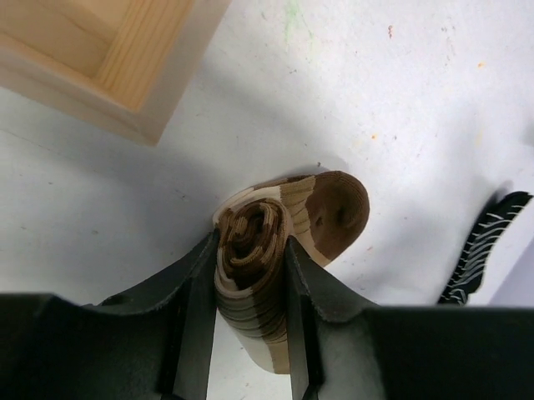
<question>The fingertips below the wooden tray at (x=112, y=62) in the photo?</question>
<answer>Yes.</answer>
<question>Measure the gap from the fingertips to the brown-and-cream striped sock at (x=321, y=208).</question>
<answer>~1.6 inches.</answer>
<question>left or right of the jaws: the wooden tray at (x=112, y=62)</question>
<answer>Left.</answer>
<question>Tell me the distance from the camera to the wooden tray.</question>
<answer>~3.6 inches.</answer>
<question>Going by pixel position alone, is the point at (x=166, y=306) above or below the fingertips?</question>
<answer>Below.</answer>
